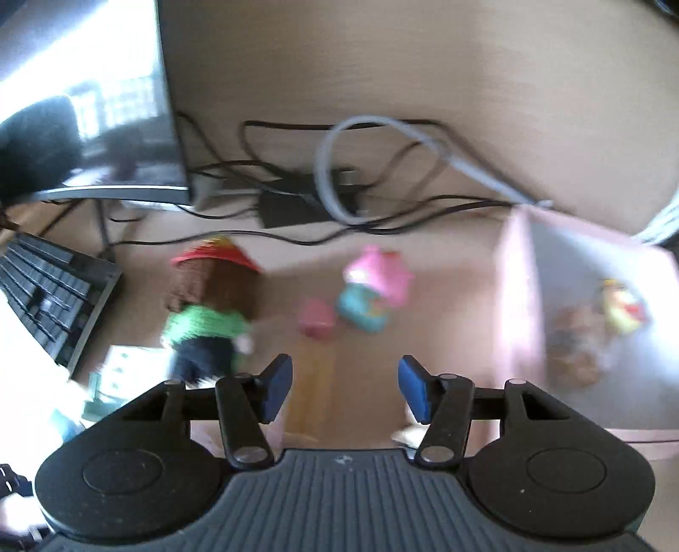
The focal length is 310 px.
The point at 394,184 is farther from the camera than the point at 473,59 by 5.2 inches.
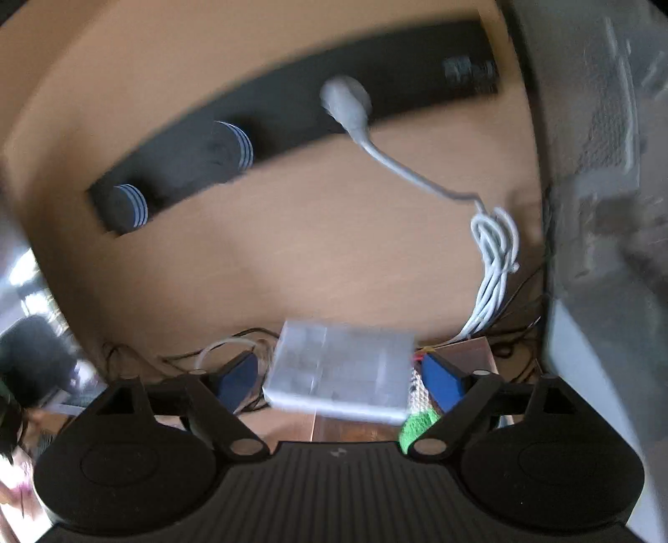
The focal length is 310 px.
The point at 201,248 is farther from the camera than the point at 335,72 by 5.0 inches.
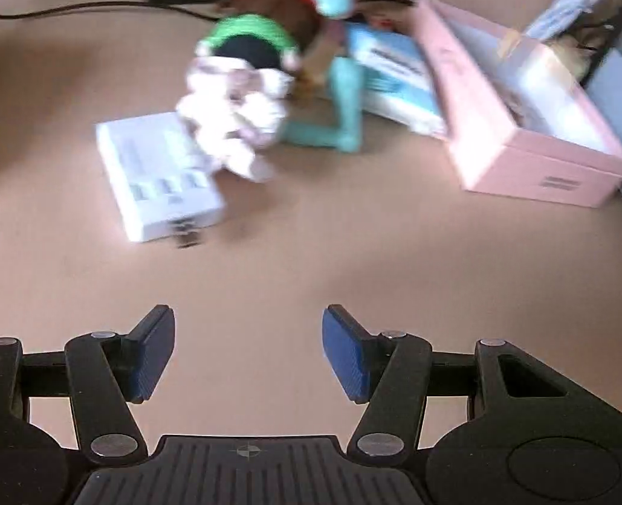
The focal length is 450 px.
The point at 578,341 is farther from the camera than the point at 8,282 by 5.5 inches.
